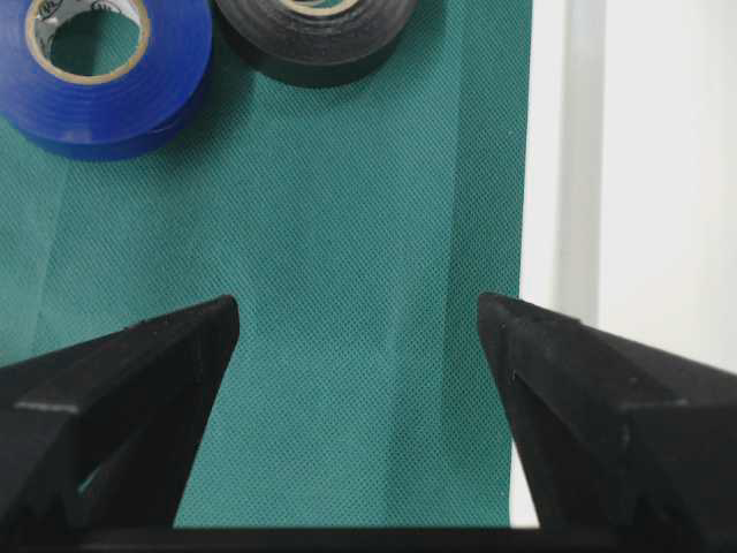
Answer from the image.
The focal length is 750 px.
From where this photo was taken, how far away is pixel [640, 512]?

83 millimetres

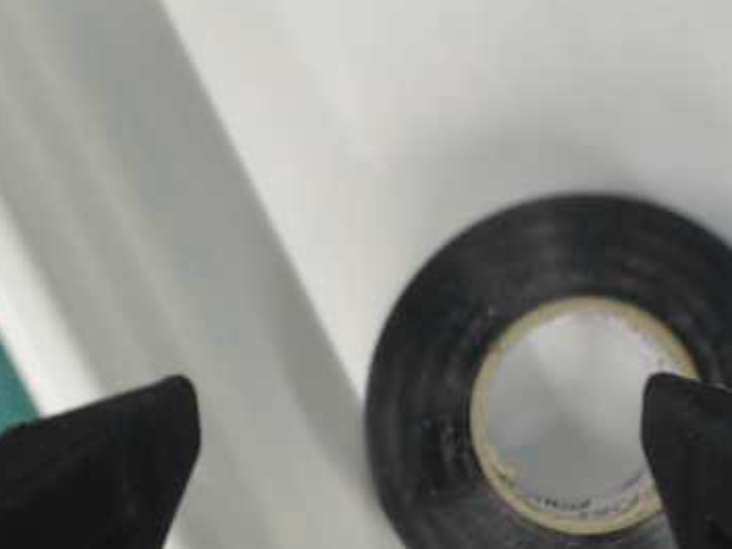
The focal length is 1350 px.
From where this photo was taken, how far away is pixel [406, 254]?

233 millimetres

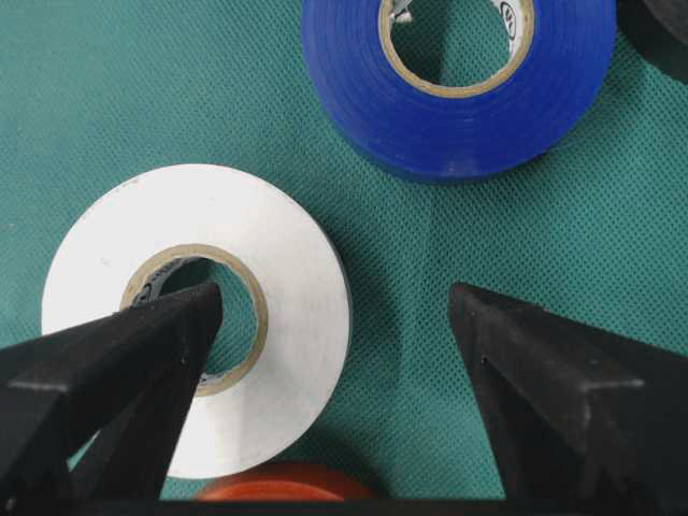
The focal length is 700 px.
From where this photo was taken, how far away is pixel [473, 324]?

135 millimetres

